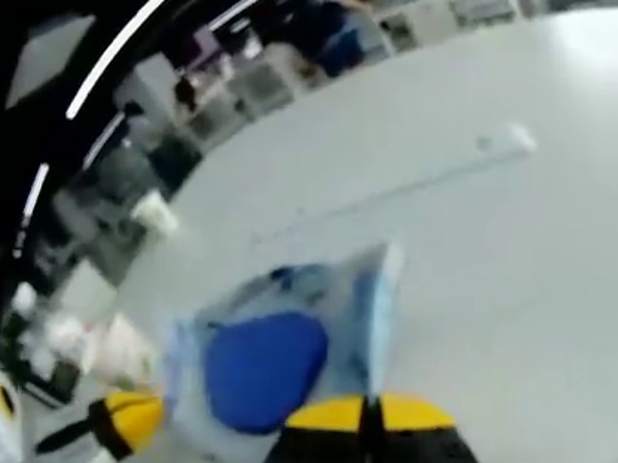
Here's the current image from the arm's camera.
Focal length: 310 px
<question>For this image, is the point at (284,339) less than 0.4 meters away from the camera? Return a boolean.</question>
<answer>True</answer>
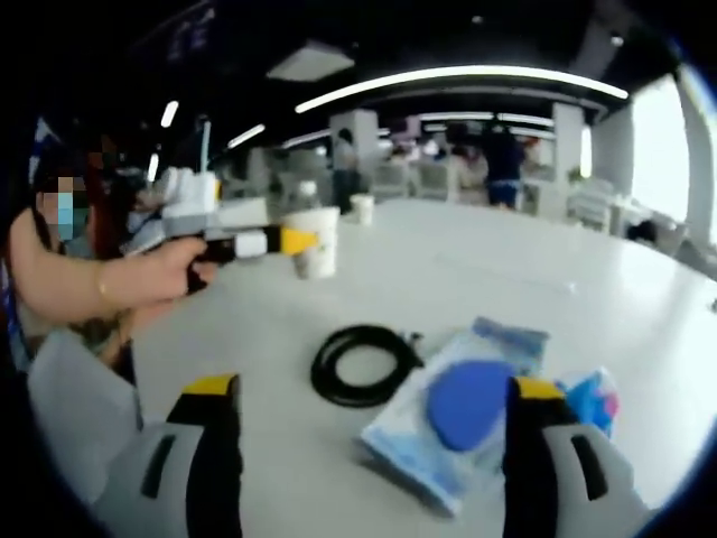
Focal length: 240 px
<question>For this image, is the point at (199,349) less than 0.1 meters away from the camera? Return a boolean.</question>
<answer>False</answer>
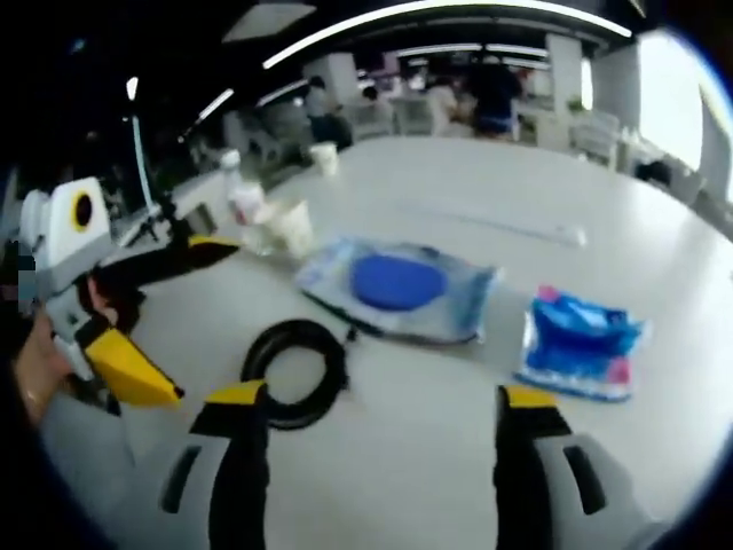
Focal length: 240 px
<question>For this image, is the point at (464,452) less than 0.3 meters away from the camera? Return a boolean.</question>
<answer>True</answer>
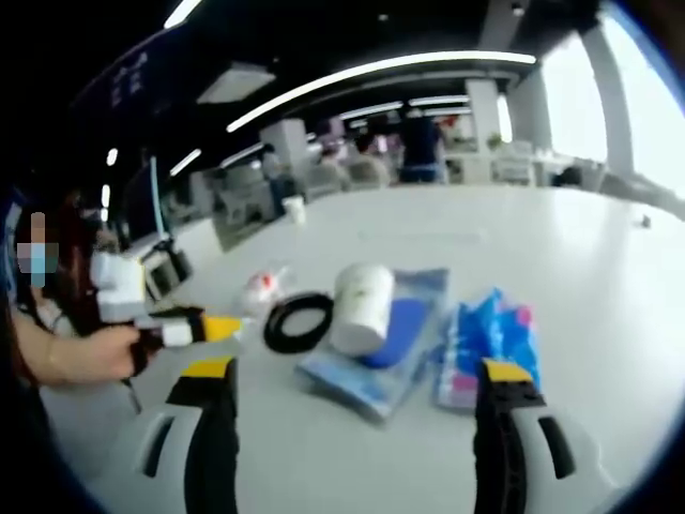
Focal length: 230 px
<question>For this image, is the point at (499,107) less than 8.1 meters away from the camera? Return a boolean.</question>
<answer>True</answer>
